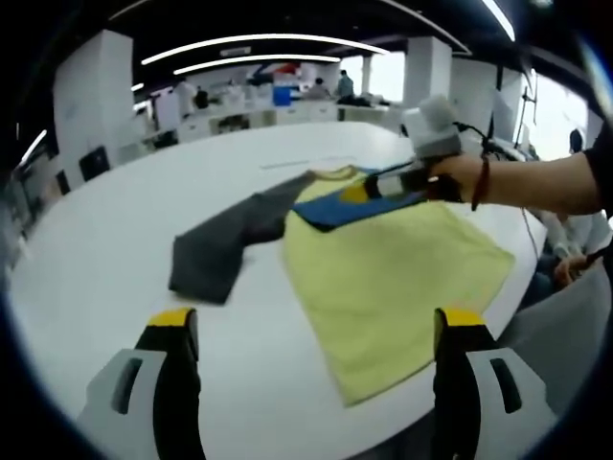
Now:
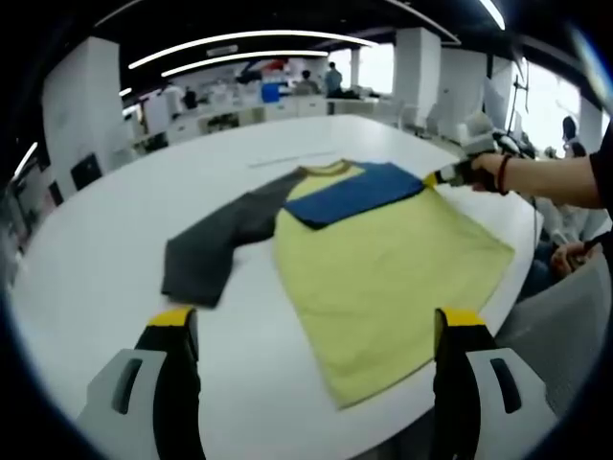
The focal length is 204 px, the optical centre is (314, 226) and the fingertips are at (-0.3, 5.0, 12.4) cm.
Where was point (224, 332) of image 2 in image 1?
[232, 328]
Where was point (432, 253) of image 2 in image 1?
[435, 258]
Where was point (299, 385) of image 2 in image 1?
[306, 382]
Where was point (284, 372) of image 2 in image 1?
[292, 368]
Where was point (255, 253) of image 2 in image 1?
[265, 252]
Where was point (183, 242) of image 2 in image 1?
[192, 240]
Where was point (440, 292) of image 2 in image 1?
[441, 296]
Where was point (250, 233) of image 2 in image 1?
[259, 233]
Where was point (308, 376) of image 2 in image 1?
[316, 372]
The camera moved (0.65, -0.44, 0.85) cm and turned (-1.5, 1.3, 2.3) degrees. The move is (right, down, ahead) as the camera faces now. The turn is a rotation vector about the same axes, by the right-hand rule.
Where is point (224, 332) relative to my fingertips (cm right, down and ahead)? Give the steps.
Match in image 1: (232, 328)
Lens distortion: too large to triangulate
Depth ≈ 18.1 cm
Right of the camera ≈ -9.5 cm
Down from the camera ≈ 11.3 cm
From the fingertips = (right, down, depth) - fingertips = (-9.5, 11.3, 18.1) - (-0.3, 5.0, 12.4) = (-9.2, 6.3, 5.7) cm
Is that point where the fingertips would close? no
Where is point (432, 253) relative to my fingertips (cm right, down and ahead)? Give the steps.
Match in image 1: (435, 258)
Lens distortion: too large to triangulate
Depth ≈ 25.9 cm
Right of the camera ≈ 17.2 cm
Down from the camera ≈ 3.9 cm
From the fingertips = (right, down, depth) - fingertips = (17.2, 3.9, 25.9) - (-0.3, 5.0, 12.4) = (17.5, -1.1, 13.5) cm
Is that point where the fingertips would close? no
